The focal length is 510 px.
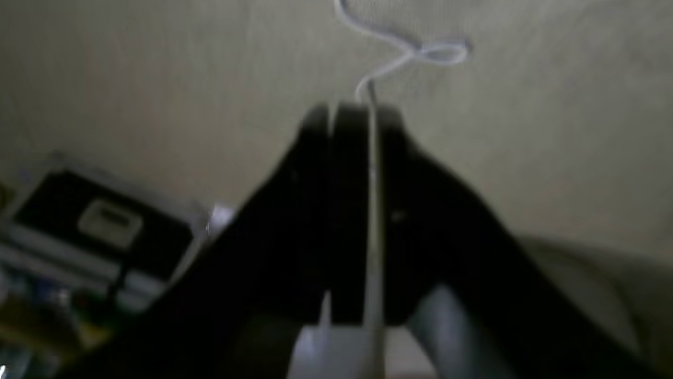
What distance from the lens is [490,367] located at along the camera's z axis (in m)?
0.063

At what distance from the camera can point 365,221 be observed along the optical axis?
0.091 metres

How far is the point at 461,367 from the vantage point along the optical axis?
0.072 meters

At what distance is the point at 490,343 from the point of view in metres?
0.062
